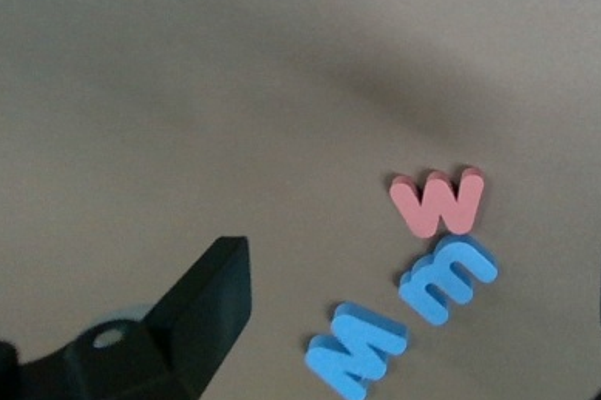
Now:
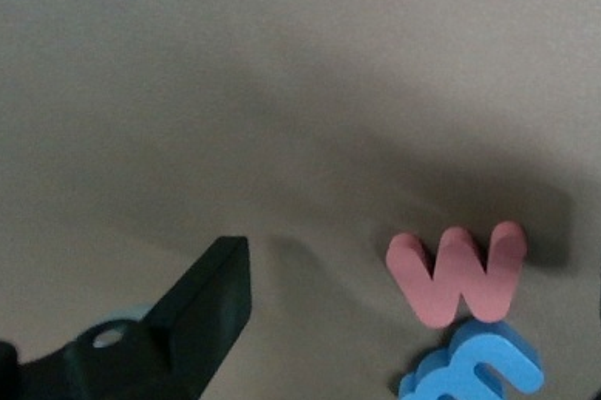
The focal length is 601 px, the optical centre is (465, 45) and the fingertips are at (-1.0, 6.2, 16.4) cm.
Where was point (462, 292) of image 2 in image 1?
[441, 215]
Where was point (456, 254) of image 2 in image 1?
[437, 189]
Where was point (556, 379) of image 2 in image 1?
[507, 273]
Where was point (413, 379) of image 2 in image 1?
[409, 274]
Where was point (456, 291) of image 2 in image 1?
[437, 214]
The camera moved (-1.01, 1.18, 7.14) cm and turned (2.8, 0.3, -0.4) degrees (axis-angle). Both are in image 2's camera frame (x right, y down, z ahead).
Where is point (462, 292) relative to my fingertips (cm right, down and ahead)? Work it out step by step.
Match in image 1: (441, 215)
Lens distortion: small
Corrected for the turn = (441, 215) rotated by (-2.8, -0.3, 0.4) degrees = (436, 247)
Shift in y = 247 − 292 = -45 px
Pixels from centre = 247 − 45 = 202 px
Depth = (focal length × move down − pixels from centre × move ahead) ÷ shift = (601 × 1.18 − 202 × 7.14) ÷ (-45) = (709.18 − 1442.28) ÷ (-45) = -733.1 ÷ (-45) = 16.3 cm
Right of the camera = (x − centre x) × depth ÷ focal length = (462 − 465) × 16.3 ÷ 601 = -0.1 cm
Down from the camera = (y − centre y) × depth ÷ focal length = (292 − 45) × 16.3 ÷ 601 = 6.7 cm
Offset = (right, down, depth) − fingertips = (-0.1, 6.7, 16.3) − (-1.0, 6.2, 16.4) = (0.9, 0.5, -0.1) cm
Would the fingertips close on that exact spot? yes
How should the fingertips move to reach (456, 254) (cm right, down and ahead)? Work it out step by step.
Match in image 1: (437, 189)
Lens distortion: small
Corrected for the turn = (437, 189) rotated by (-2.8, -0.3, 0.4) degrees = (432, 220)
Shift in y = 220 − 254 = -34 px
Pixels from centre = 220 − 45 = 175 px
Depth = (focal length × move down − pixels from centre × move ahead) ÷ shift = (601 × 1.18 − 175 × 7.14) ÷ (-34) = (709.18 − 1249.5) ÷ (-34) = -540.32 ÷ (-34) = 15.9 cm
Right of the camera = (x − centre x) × depth ÷ focal length = (456 − 465) × 15.9 ÷ 601 = -0.2 cm
Down from the camera = (y − centre y) × depth ÷ focal length = (254 − 45) × 15.9 ÷ 601 = 5.5 cm
Offset = (right, down, depth) − fingertips = (-0.2, 5.5, 15.9) − (-1.0, 6.2, 16.4) = (0.8, -0.7, -0.5) cm
Would the fingertips close on that exact spot? yes
